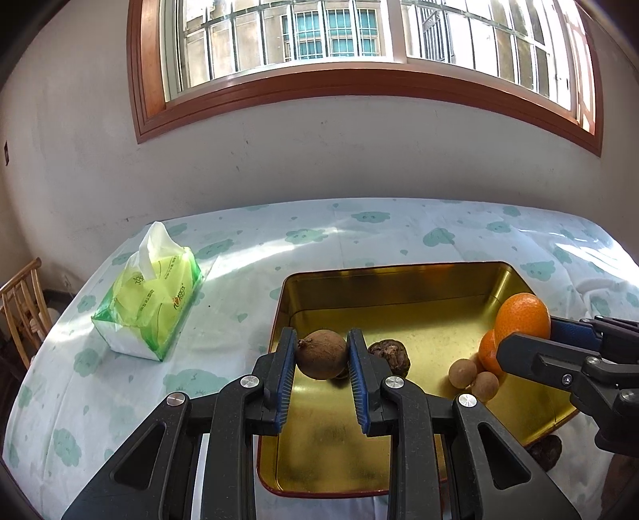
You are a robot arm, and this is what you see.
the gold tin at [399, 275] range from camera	22 cm
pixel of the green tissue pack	[147, 303]
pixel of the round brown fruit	[321, 353]
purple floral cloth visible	false
